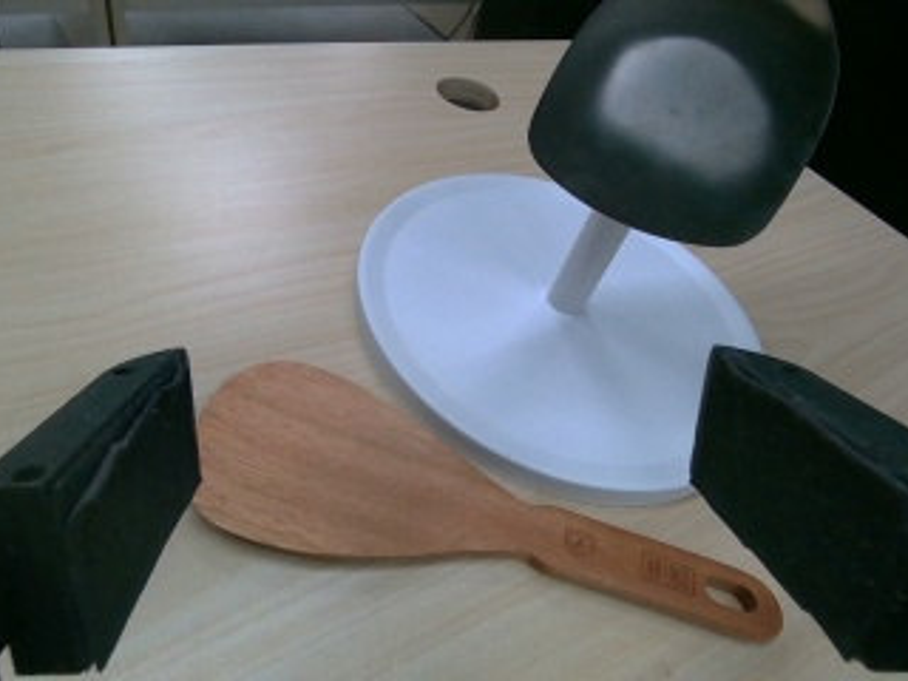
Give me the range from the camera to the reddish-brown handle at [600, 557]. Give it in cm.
Maybe 21.6 cm.
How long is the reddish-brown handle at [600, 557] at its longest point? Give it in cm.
Somewhere around 10.4 cm.
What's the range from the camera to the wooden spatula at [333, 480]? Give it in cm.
It's about 21.8 cm away.
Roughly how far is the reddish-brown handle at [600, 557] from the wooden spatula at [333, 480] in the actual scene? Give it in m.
It comes to 0.098 m.
